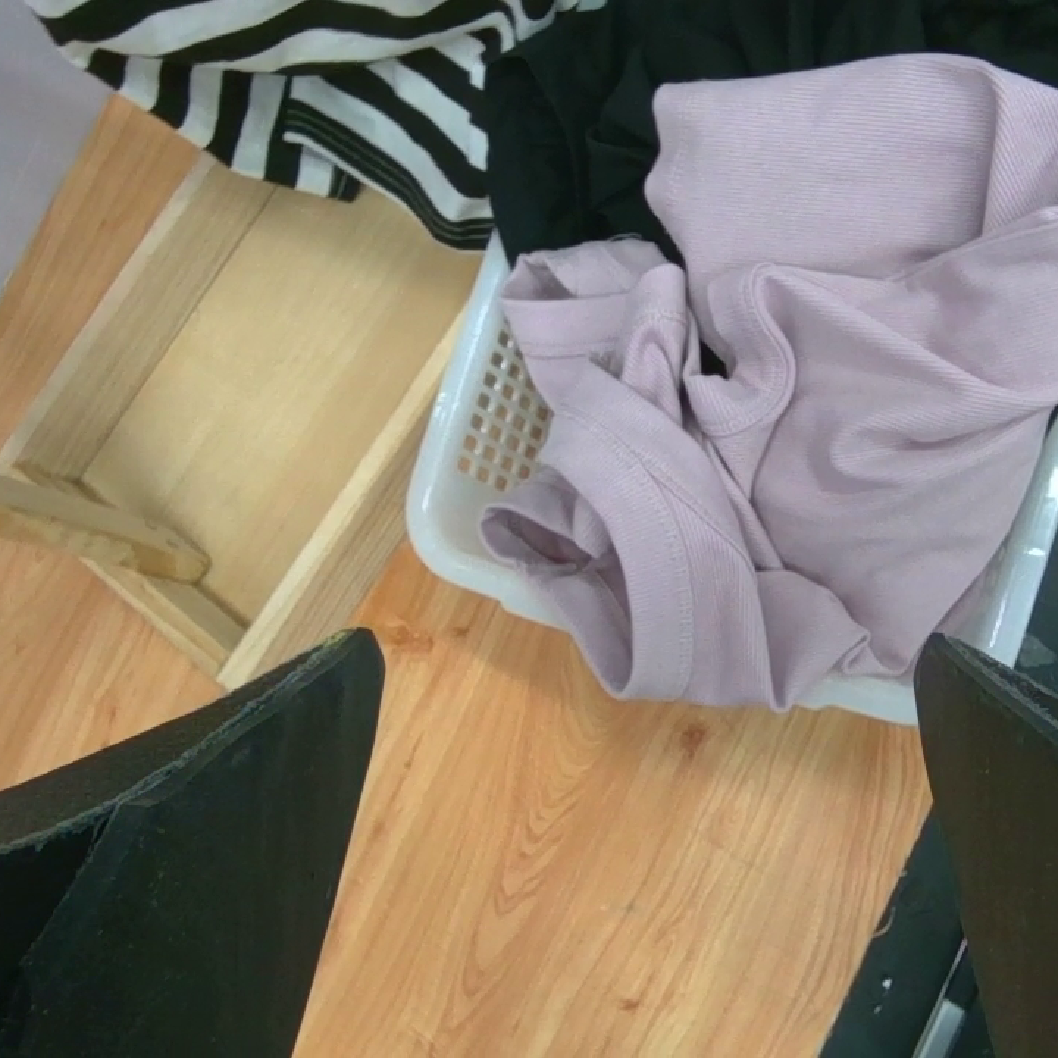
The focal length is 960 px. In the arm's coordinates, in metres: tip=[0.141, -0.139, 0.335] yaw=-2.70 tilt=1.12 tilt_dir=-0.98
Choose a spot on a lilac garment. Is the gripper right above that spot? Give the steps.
Lilac garment: at (753, 526)
Spot straight below the gripper: (845, 727)
Error right in the picture: about -0.020 m
Error up in the picture: about 0.072 m
Picture right, in the arm's axes = (cos(yaw), sin(yaw)) = (cos(-2.70), sin(-2.70)) = (-0.904, -0.427)
Picture up, in the arm's axes = (-sin(yaw), cos(yaw)) = (0.427, -0.904)
Move = error right * picture right + error up * picture up = -0.020 * (-0.904, -0.427) + 0.072 * (0.427, -0.904) = (0.049, -0.057) m
Target = tip + move = (0.141, -0.139) + (0.049, -0.057) = (0.190, -0.196) m
Length of the move = sqrt(0.049^2 + (-0.057)^2) = 0.075 m
Lined up (within 0.02 m)? 0.075 >= 0.02, so no
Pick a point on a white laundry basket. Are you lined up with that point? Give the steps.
White laundry basket: at (485, 435)
Spot straight below the gripper: (845, 727)
Error right in the picture: about -0.155 m
Error up in the picture: about 0.132 m
Picture right, in the arm's axes = (cos(yaw), sin(yaw)) = (cos(-2.70), sin(-2.70)) = (-0.904, -0.427)
Picture up, in the arm's axes = (-sin(yaw), cos(yaw)) = (0.427, -0.904)
Move = error right * picture right + error up * picture up = -0.155 * (-0.904, -0.427) + 0.132 * (0.427, -0.904) = (0.196, -0.053) m
Target = tip + move = (0.141, -0.139) + (0.196, -0.053) = (0.337, -0.192) m
Length of the move = sqrt(0.196^2 + (-0.053)^2) = 0.203 m
Lined up (within 0.02 m)? 0.203 >= 0.02, so no
